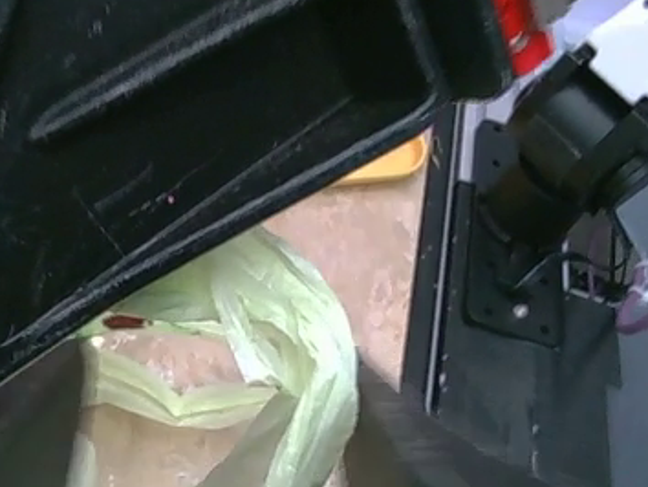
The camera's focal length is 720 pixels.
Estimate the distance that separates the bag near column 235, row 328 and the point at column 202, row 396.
About 312 millimeters, straight-line.
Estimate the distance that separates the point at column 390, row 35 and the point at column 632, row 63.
About 366 millimeters, straight-line.
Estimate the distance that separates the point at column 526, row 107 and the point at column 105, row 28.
About 400 millimeters, straight-line.
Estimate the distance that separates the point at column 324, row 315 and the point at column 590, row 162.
About 365 millimeters, straight-line.
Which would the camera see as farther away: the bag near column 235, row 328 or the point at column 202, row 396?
The farther one is the point at column 202, row 396.
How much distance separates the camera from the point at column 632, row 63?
It's roughly 415 millimeters from the lens.
